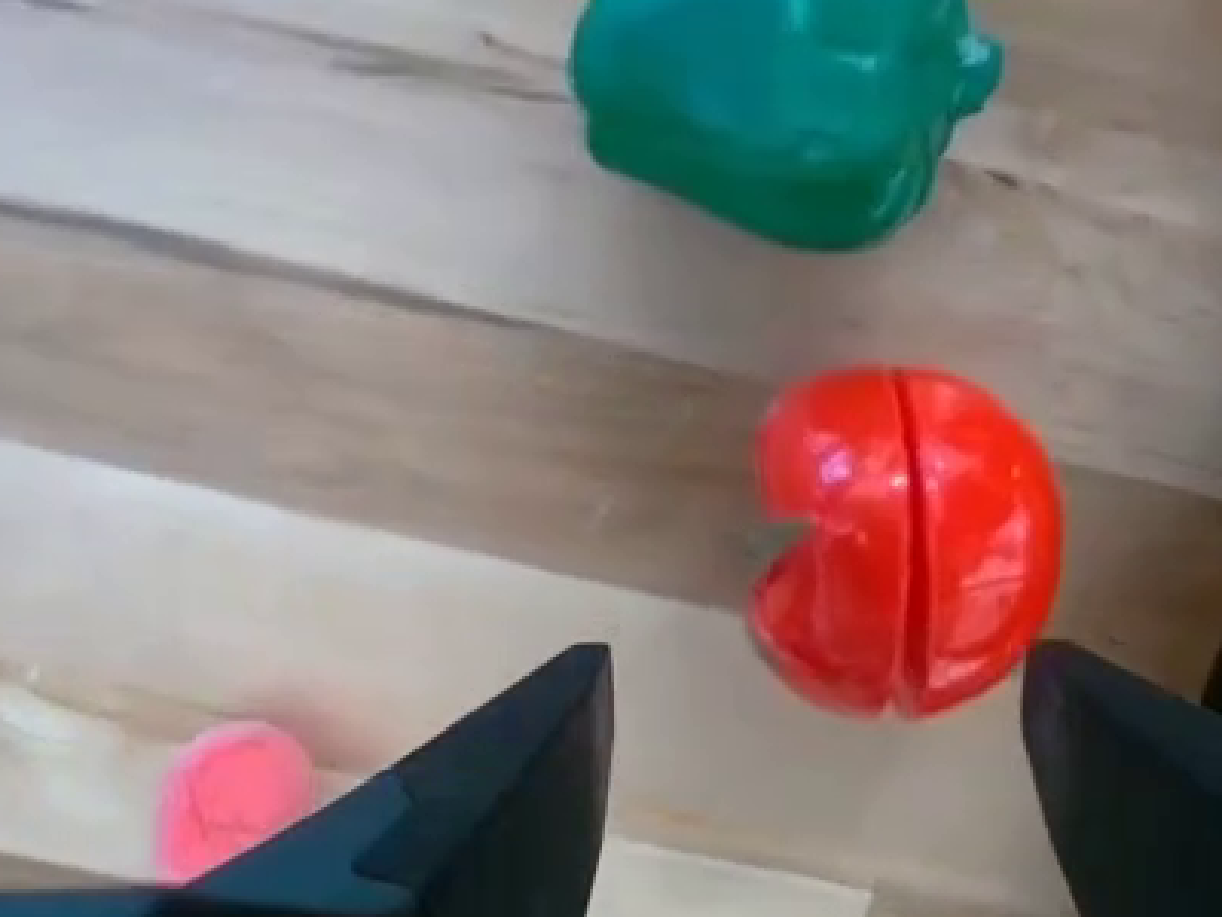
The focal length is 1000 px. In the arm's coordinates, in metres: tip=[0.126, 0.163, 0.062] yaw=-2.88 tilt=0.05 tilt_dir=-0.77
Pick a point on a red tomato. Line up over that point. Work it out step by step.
Red tomato: at (905, 597)
Going straight down, the gripper lands at: (822, 591)
Offset right in the image: about 0.011 m
Offset up in the image: about 0.000 m
Image right, in the arm's axes = (cos(yaw), sin(yaw)) = (cos(-2.88), sin(-2.88)) = (-0.966, -0.259)
Image up, in the arm's axes = (-sin(yaw), cos(yaw)) = (0.259, -0.966)
Move = offset right * image right + offset up * image up = 0.011 * (-0.966, -0.259) + 0.000 * (0.259, -0.966) = (-0.011, -0.003) m
New position = tip + move = (0.126, 0.163) + (-0.011, -0.003) = (0.115, 0.160) m
Length of the move = sqrt((-0.011)^2 + (-0.003)^2) = 0.011 m
Lined up already (within 0.02 m)? 0.011 < 0.02, so yes
